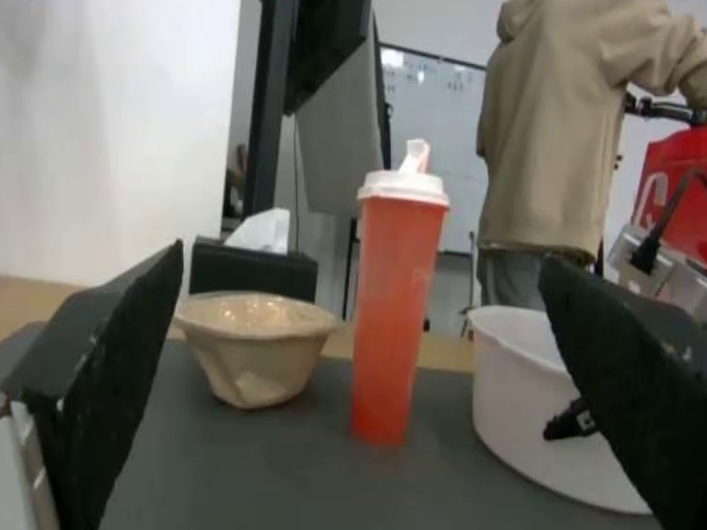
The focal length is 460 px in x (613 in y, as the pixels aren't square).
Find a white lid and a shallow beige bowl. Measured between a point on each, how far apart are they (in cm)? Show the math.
White lid: at (396, 185), depth ≈ 40.4 cm
Shallow beige bowl: at (256, 342), depth ≈ 42.3 cm
Difference across the image ≈ 16.3 cm
Depth difference = 42.3 − 40.4 = 1.9 cm
Total distance = √(difference across the image² + depth difference²) = √(16.3² + 1.9²) = 16.4 cm
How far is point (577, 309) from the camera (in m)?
0.11
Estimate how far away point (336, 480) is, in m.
0.37
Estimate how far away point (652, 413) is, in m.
0.09
